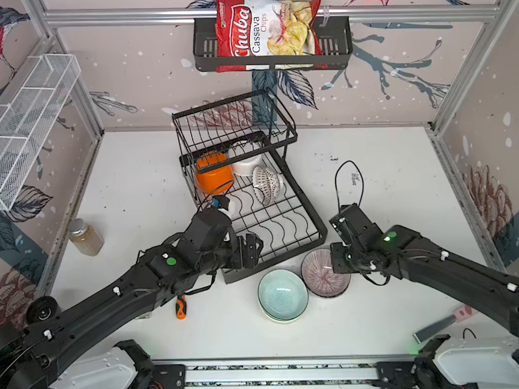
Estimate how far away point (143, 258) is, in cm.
57.0
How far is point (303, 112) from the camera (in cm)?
122.9
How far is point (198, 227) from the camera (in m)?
0.604
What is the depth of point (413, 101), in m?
1.208
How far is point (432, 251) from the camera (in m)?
0.555
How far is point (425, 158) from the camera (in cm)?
115.4
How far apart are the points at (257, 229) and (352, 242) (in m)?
0.329
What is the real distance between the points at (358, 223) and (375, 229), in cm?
3.4
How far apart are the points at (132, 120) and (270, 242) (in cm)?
65.6
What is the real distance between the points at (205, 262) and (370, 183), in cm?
63.8
